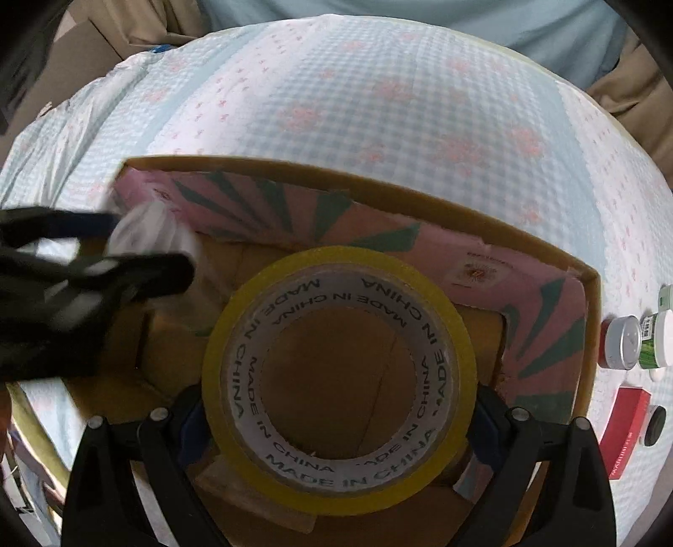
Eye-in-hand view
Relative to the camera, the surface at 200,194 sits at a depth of 15.2cm.
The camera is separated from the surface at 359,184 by 11.0cm.
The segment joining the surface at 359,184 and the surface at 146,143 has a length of 36.8cm.
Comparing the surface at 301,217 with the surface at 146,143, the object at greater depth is the surface at 146,143.
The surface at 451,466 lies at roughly 13.7cm from the camera.
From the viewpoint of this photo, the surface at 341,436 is 15.7cm away.
